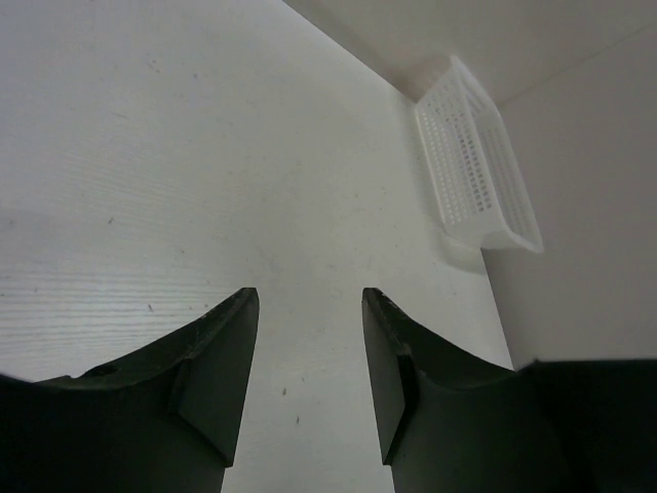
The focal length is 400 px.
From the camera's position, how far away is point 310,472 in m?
0.33

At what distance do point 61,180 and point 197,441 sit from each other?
237mm

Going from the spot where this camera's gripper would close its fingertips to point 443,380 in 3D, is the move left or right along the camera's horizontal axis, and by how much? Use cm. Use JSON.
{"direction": "right", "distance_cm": 2.4}

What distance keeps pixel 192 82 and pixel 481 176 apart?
458 mm

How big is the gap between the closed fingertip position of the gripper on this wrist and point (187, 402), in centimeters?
7.7

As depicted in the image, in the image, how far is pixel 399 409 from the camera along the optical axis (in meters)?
0.08

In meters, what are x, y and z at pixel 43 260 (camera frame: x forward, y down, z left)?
(0.232, 0.005, 0.163)

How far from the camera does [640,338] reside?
65.6 centimetres

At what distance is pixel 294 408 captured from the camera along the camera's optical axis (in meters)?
0.33

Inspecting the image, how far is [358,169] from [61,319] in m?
0.40

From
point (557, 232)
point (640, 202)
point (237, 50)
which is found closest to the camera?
point (237, 50)

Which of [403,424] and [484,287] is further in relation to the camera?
[484,287]

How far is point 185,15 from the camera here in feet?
1.26

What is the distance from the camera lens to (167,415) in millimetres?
68

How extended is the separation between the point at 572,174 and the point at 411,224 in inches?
15.35

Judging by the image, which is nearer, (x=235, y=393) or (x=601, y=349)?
(x=235, y=393)

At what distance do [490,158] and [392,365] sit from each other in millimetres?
869

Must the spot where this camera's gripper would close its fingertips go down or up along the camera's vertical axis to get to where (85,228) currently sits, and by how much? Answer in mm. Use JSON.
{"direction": "up", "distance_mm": 32}

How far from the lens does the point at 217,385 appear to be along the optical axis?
97mm

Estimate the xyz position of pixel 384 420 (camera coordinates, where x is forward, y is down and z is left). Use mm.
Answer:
(101, 43, -16)

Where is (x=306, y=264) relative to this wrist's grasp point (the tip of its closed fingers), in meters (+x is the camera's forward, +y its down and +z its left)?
(0.252, -0.004, 0.010)

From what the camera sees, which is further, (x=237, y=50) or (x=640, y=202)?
(x=640, y=202)

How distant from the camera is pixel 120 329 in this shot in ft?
0.83

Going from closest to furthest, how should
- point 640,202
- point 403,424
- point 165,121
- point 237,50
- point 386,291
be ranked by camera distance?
1. point 403,424
2. point 165,121
3. point 237,50
4. point 386,291
5. point 640,202

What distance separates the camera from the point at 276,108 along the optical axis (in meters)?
0.44

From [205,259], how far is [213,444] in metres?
0.24

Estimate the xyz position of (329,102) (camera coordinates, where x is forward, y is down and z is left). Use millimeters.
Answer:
(534, -200, -11)
